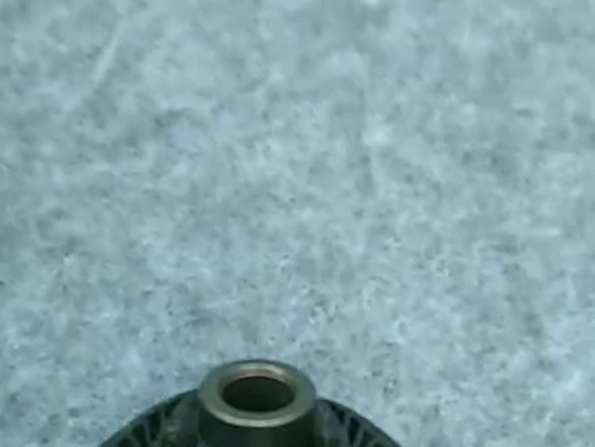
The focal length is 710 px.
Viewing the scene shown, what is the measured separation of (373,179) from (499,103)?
0.093 feet

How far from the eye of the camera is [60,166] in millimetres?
150

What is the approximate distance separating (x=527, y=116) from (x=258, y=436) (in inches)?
3.21

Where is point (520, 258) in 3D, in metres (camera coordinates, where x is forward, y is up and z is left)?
(0.138, -0.007, -0.043)

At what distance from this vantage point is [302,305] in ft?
0.46

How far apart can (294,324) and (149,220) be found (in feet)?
0.12

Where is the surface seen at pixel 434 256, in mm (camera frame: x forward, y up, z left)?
(140, -7, -27)

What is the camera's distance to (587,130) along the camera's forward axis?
0.457 ft

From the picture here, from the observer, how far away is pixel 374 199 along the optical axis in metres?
0.14

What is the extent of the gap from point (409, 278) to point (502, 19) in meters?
0.05

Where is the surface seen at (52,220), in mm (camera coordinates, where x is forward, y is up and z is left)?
(149, 1, 51)

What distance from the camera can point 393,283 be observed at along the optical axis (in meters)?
0.14

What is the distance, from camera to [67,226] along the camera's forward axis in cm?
14.8

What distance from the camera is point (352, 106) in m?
0.14

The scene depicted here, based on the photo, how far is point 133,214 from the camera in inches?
5.78

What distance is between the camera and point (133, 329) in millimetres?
144
